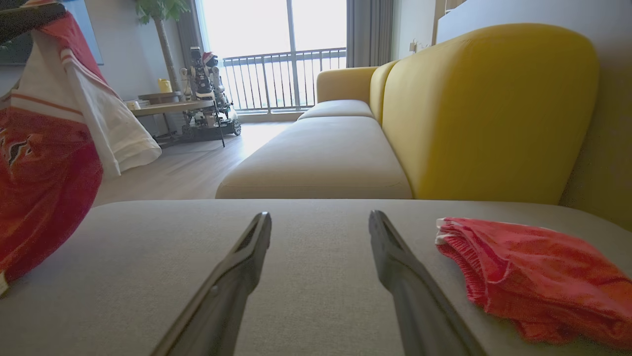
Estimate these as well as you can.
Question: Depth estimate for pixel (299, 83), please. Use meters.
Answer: approximately 3.892 meters

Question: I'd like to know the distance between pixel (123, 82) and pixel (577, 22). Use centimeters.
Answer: approximately 365.6 centimeters

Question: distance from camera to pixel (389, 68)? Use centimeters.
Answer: approximately 156.5 centimeters

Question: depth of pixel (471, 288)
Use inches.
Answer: approximately 9.2 inches

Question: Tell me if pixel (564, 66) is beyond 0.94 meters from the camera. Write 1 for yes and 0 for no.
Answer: 0

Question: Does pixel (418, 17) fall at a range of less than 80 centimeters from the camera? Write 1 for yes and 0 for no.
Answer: 0

